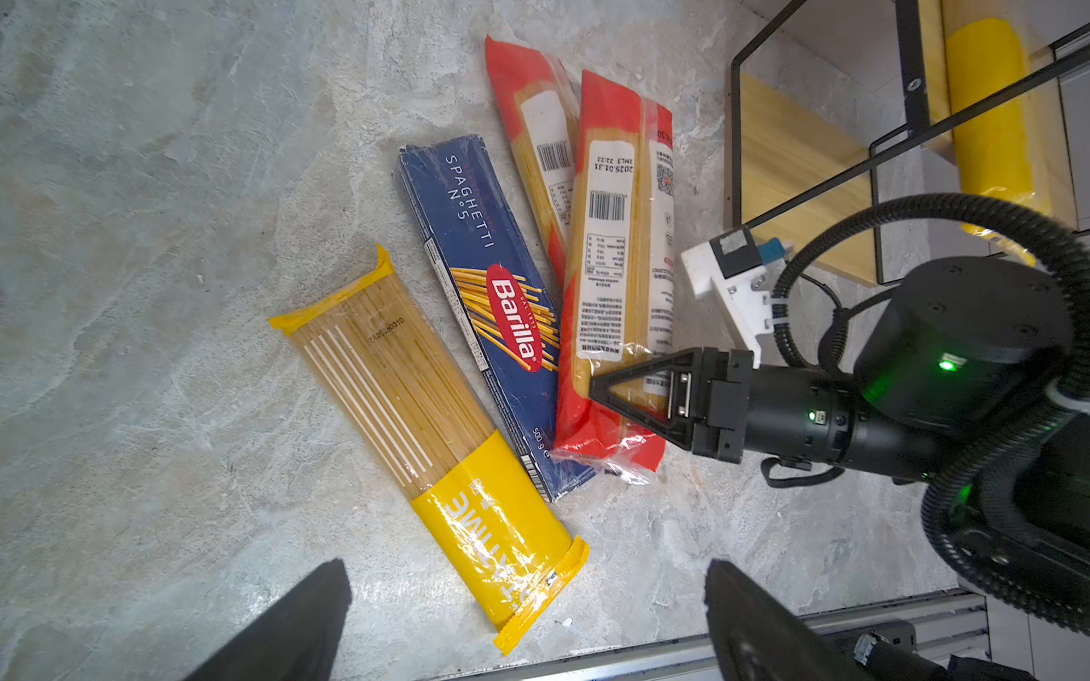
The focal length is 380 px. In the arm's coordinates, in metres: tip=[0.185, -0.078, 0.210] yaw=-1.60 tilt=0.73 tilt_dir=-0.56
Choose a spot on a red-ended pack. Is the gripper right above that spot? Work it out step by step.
Red-ended pack: at (614, 235)
Spot straight below the gripper: (421, 471)
Error right in the image ≈ 0.137 m
Error up in the image ≈ 0.167 m
Image right, in the arm's axes = (cos(yaw), sin(yaw)) = (cos(-1.60), sin(-1.60)) = (-0.029, -1.000)
Image up, in the arm's axes = (-sin(yaw), cos(yaw)) = (1.000, -0.029)
Move = error right × image right + error up × image up = 0.137 × (-0.029, -1.000) + 0.167 × (1.000, -0.029) = (0.163, -0.142) m
Goal = tip + move = (0.185, -0.078) + (0.163, -0.142) = (0.348, -0.220) m
Length of the move = √(0.163² + (-0.142)²) = 0.216 m
Lined up (within 0.02 m)? 0.216 ≥ 0.02, so no
